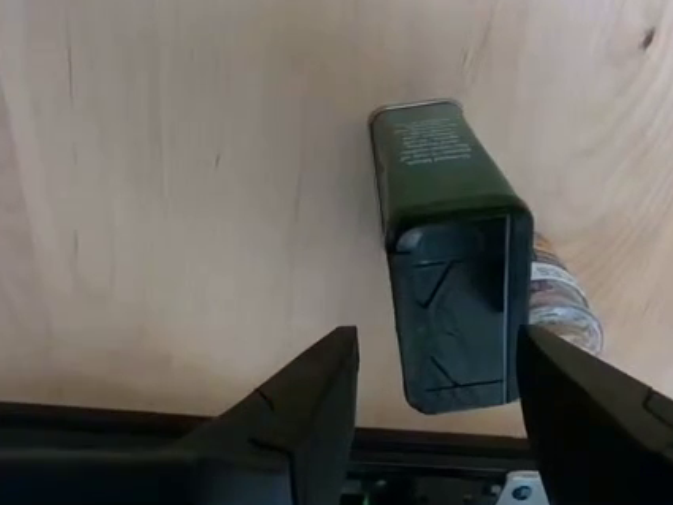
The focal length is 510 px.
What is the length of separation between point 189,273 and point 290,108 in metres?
0.077

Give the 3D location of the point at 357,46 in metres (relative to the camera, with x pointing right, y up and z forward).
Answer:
(0.007, 0.064, 0.161)

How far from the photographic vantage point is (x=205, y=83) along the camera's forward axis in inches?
6.61

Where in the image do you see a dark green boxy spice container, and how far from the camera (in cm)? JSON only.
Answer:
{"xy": [453, 271], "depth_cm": 10.5}

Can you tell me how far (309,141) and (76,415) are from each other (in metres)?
0.168

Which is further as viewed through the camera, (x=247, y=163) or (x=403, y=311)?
(x=247, y=163)

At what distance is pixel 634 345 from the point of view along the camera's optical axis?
22.4cm

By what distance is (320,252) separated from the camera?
20.0 centimetres

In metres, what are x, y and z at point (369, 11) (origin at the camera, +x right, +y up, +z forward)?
(0.010, 0.073, 0.155)

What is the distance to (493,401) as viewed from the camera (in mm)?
122

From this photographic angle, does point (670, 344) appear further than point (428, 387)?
Yes

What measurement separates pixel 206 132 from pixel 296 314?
0.081 metres

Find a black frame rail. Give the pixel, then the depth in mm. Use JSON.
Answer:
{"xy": [119, 431], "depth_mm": 241}

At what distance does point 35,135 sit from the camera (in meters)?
0.178

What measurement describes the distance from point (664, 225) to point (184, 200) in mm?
184

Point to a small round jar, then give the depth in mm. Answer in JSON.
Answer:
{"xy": [572, 306], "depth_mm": 152}

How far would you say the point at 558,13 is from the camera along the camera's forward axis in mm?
153

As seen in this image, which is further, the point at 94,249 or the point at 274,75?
the point at 94,249

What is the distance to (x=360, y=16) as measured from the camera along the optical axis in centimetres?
15.6

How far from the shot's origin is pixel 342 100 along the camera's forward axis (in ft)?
0.556
